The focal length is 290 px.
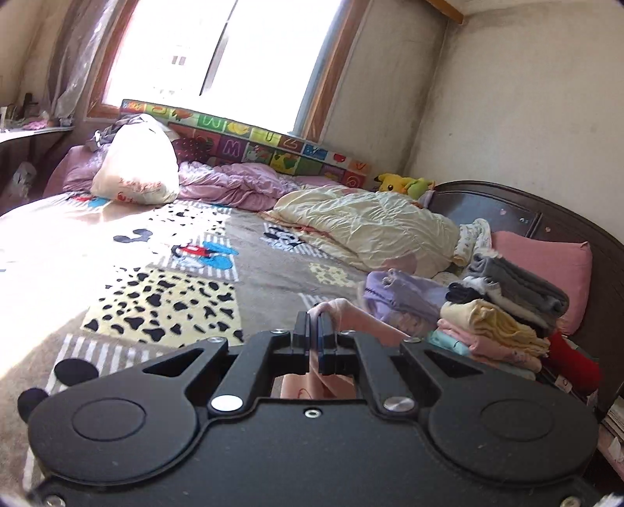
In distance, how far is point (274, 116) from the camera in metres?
1.73

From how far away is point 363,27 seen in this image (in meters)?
1.52

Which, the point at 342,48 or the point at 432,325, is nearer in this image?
the point at 432,325

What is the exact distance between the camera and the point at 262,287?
71.6cm

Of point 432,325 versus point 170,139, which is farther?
point 170,139

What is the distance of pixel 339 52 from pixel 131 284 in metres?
1.80

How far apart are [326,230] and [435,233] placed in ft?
1.51

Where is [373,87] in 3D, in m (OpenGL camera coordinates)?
(0.404, 1.111, -1.725)

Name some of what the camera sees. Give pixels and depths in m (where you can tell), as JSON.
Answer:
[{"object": "pink pillow", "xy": [545, 265], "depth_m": 0.831}, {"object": "white bag", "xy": [136, 164], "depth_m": 0.962}, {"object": "dark headboard", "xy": [506, 206], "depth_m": 1.167}, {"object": "rumpled purple quilt", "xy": [234, 183], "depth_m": 1.332}, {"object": "bright window", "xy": [218, 50]}, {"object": "cream quilt", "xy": [371, 230], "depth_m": 1.083}]

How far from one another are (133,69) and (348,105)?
1428 mm

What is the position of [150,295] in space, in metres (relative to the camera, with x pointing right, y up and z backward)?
(-0.328, -0.089, -0.516)

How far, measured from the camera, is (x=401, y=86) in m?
1.77

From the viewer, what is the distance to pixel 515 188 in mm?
1167

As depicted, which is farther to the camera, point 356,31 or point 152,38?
point 356,31

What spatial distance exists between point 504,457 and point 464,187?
169.6 cm

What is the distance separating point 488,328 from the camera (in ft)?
1.33

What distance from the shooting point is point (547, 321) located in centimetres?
43.3

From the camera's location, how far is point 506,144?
1.23m
